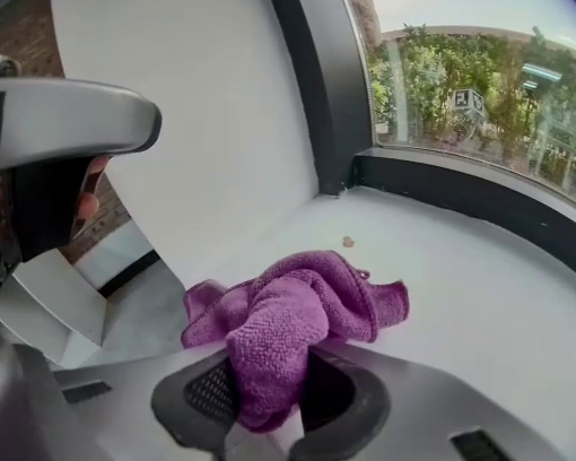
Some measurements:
Give the depth of the spot at (216, 130) relative to the camera. (in centimetres) Digits only.
=> 15.9
In this photo, does the spot at (250, 185) lie less than 9 cm from the point the shot was taken from? Answer yes or no.
=> No.
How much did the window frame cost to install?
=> Can't tell from the photo.
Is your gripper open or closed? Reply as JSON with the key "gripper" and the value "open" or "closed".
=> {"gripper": "closed"}
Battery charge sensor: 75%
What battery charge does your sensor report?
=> 75%
How far is the cloth at pixel (288, 315) from where the picture was taken, in centimetres? Digits only.
=> 7.8
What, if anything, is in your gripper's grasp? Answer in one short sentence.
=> I'm holding a purple cloth.
